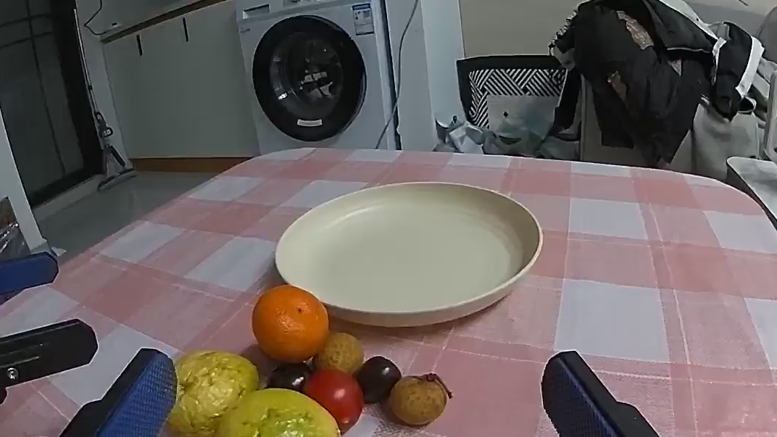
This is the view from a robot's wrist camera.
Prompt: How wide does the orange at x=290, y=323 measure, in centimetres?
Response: Approx. 4.4 centimetres

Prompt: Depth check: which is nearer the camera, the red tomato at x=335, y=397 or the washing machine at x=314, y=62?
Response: The red tomato

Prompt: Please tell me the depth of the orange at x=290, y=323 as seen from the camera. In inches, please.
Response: Approx. 8.8 inches

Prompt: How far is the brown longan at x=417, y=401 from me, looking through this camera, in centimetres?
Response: Approx. 20.0 centimetres

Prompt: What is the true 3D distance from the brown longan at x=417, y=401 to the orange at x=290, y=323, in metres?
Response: Approx. 0.075 metres

